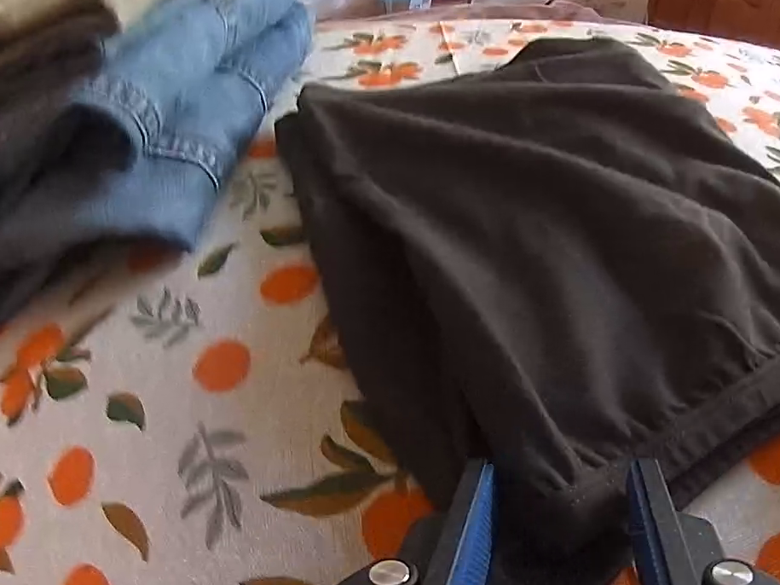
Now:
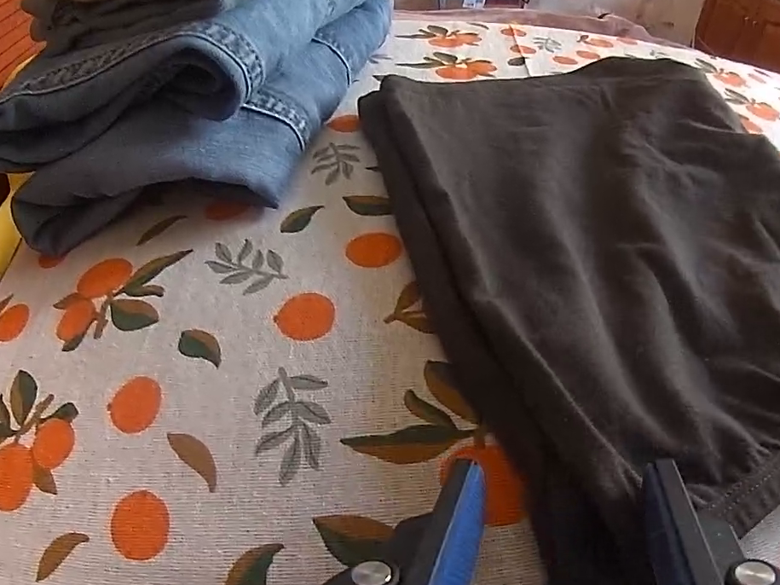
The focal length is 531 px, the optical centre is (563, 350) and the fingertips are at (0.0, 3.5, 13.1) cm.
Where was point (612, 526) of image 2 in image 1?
[553, 555]
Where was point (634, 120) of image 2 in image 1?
[564, 105]
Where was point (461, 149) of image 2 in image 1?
[384, 158]
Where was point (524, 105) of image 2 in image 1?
[449, 104]
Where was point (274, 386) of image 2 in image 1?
[195, 445]
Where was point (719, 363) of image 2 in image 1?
[670, 350]
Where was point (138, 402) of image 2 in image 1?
[74, 473]
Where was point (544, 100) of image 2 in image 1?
[469, 96]
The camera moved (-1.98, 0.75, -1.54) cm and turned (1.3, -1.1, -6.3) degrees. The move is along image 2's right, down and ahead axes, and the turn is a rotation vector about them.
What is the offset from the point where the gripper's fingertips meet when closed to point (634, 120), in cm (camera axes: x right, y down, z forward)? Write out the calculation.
In image 1: (564, 105)
Lens distortion: too large to triangulate
Depth by eye ≈ 24.8 cm
Right of the camera ≈ 3.6 cm
Down from the camera ≈ -11.6 cm
Offset = (right, down, depth) − fingertips = (3.6, -11.6, 24.8) − (0.0, 3.5, 13.1) = (3.6, -15.1, 11.7) cm
Is that point where the fingertips would close? no
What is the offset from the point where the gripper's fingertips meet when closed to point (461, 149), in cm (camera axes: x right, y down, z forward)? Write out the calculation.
In image 1: (384, 158)
Lens distortion: too large to triangulate
Depth by eye ≈ 21.3 cm
Right of the camera ≈ -4.4 cm
Down from the camera ≈ -8.6 cm
Offset = (right, down, depth) − fingertips = (-4.4, -8.6, 21.3) − (0.0, 3.5, 13.1) = (-4.4, -12.1, 8.2) cm
Is that point where the fingertips would close? no
